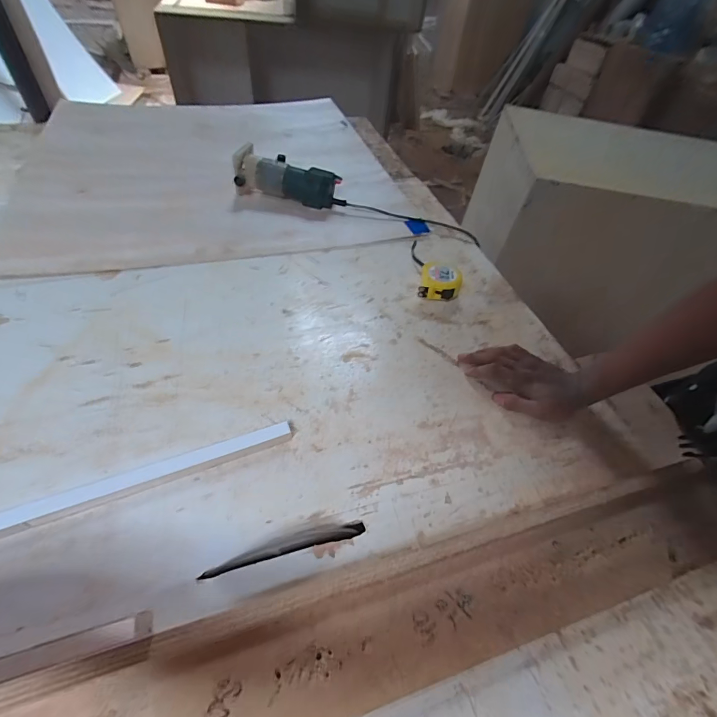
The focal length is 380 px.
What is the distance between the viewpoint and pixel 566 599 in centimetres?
37.8

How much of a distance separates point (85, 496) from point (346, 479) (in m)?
0.28

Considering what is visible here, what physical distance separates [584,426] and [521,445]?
0.12 m

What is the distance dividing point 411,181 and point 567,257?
1.735ft

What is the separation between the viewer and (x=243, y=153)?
842 mm

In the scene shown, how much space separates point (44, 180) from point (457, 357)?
3.057ft

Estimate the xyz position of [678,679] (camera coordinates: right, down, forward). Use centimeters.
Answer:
(30.8, 31.0, 36.6)

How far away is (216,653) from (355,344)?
1.347ft

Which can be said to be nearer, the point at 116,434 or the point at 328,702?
the point at 328,702

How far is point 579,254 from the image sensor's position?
112.3cm

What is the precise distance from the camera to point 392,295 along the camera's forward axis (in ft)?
2.30

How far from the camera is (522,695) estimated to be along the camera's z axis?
0.34 metres

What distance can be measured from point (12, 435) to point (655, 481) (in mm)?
784

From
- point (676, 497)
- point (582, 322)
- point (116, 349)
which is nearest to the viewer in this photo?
point (676, 497)

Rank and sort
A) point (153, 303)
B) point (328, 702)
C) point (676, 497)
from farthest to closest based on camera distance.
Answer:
point (153, 303), point (676, 497), point (328, 702)

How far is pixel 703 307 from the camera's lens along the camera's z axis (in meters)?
0.43

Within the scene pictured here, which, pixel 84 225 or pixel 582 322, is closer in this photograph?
pixel 84 225

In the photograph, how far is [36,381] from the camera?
20.19 inches

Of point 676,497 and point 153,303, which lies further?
point 153,303

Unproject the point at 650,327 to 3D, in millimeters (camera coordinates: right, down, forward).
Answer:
(361, -38, 468)

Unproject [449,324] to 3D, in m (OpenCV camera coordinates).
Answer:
(0.159, -0.059, 0.664)

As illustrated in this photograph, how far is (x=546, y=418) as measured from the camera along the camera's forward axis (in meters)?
0.55

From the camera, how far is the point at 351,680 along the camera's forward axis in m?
0.32
